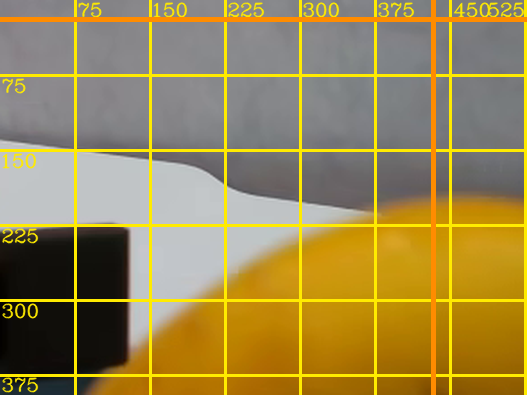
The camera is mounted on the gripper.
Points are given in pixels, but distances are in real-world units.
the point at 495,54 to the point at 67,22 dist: 270 millimeters
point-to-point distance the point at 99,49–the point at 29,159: 94 millimeters
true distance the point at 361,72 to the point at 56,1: 204 millimeters
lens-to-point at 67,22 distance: 677 millimeters
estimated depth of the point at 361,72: 606 millimeters
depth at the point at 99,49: 677 millimeters
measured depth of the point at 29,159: 713 millimeters
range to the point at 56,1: 672 millimeters
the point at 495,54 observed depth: 567 millimeters
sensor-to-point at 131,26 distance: 656 millimeters
